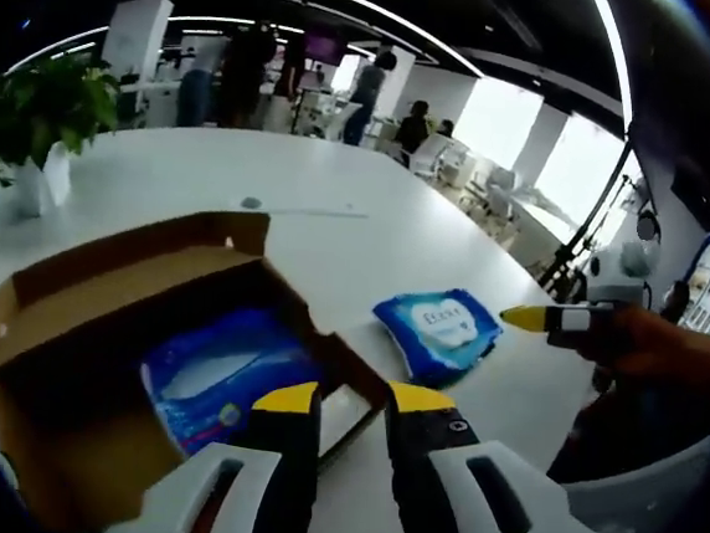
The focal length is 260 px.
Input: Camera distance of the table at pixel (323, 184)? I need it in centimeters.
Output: 61.1 cm
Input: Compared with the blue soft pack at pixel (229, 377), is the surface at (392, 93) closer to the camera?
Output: no
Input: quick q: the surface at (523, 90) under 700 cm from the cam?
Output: yes
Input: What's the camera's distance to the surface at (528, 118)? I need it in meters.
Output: 3.648 m
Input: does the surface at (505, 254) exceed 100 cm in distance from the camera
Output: no
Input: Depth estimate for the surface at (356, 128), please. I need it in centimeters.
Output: 283.2 cm
